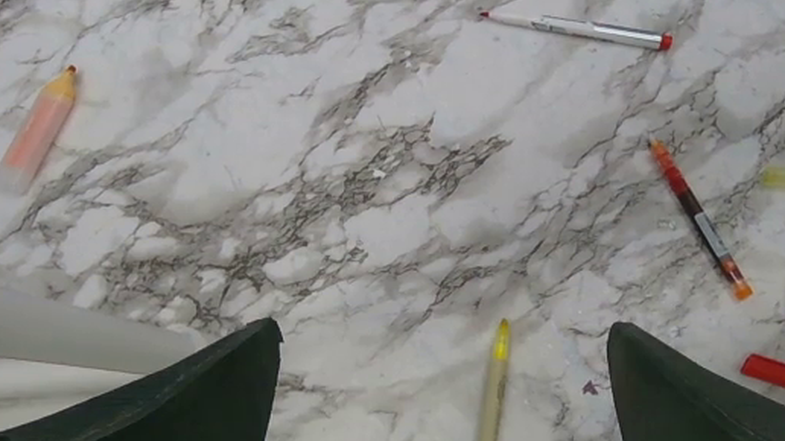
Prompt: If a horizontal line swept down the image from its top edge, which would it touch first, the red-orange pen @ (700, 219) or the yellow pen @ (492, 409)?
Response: the red-orange pen

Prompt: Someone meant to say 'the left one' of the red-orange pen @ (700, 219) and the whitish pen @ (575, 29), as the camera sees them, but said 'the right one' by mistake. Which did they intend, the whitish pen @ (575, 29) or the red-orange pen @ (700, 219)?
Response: the whitish pen

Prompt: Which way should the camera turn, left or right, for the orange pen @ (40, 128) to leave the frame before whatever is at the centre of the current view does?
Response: right

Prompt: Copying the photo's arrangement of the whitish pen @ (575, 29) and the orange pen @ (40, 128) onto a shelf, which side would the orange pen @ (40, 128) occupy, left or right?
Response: left

